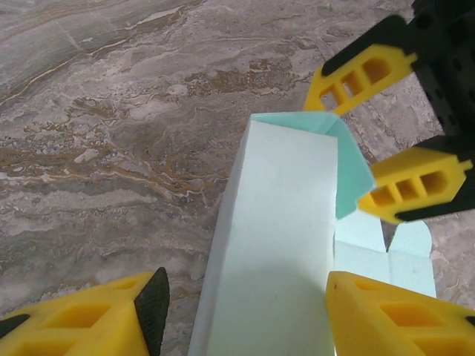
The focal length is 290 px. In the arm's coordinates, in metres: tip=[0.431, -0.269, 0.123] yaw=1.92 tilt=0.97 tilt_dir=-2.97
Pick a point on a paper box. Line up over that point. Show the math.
Paper box: pixel (274, 237)
Spot straight below the gripper: (245, 287)
Offset right in the picture ~ 0.011 m
Offset up in the picture ~ 0.017 m
Picture right, in the arm's axes = (cos(yaw), sin(yaw)) = (cos(1.92), sin(1.92)) = (-0.342, 0.940)
Picture up, in the arm's axes = (-sin(yaw), cos(yaw)) = (-0.940, -0.342)
Move = offset right * picture right + offset up * picture up = 0.011 * (-0.342, 0.940) + 0.017 * (-0.940, -0.342) = (-0.020, 0.005) m
Goal = tip + move = (0.431, -0.269) + (-0.020, 0.005) = (0.411, -0.264) m
Length of the move = sqrt((-0.020)**2 + 0.005**2) = 0.021 m
Lined up already (within 0.02 m)? 0.021 >= 0.02, so no
